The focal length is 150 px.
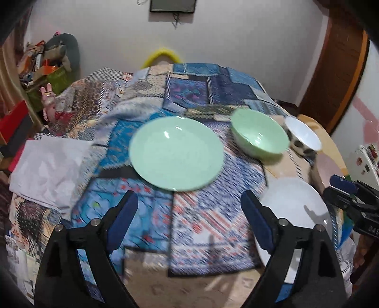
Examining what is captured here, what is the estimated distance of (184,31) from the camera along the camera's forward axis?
102.6 cm

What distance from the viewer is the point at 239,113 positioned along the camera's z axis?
12.67 inches

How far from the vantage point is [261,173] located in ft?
0.831

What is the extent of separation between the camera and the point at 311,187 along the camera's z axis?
0.214m

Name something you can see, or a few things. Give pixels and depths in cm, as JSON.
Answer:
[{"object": "quilt", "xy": [201, 90], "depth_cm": 62.1}]

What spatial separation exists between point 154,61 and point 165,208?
143.7 centimetres

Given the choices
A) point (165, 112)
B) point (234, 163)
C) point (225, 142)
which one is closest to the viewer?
point (234, 163)

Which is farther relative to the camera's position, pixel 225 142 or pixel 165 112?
pixel 165 112

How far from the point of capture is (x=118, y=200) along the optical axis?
211mm

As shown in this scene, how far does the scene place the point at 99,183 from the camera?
0.237 metres

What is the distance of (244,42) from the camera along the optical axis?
1160 mm

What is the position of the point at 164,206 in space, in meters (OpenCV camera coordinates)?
(-0.039, 0.083, 0.214)

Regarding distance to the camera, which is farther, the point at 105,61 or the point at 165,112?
the point at 105,61

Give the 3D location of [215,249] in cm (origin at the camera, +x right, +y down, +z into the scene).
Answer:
(3.6, 14.0, 17.6)

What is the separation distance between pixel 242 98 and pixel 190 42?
1.055 m

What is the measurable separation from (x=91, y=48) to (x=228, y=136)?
1.566m

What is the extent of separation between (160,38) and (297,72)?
1.901 meters

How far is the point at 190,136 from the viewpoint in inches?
12.82
